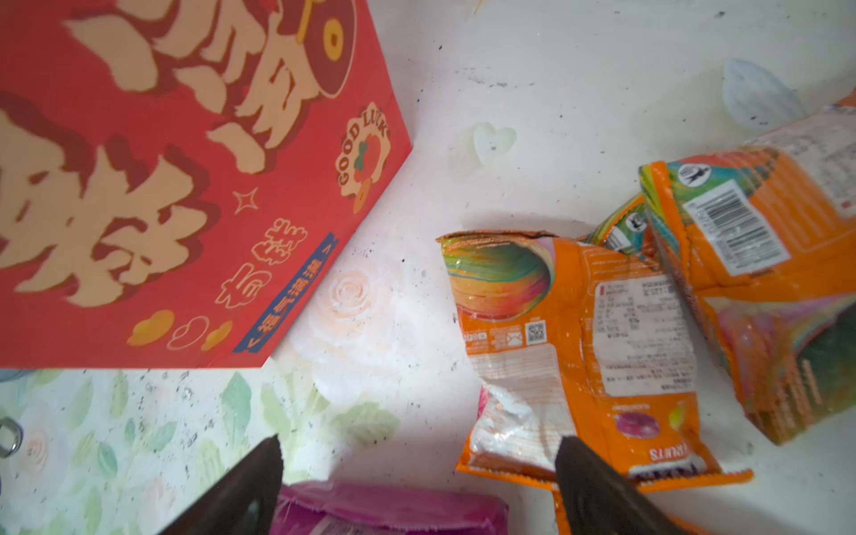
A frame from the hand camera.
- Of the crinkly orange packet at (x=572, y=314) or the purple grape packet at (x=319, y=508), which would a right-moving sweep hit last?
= the crinkly orange packet
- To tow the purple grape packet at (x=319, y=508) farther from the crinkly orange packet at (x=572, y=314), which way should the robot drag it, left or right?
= left
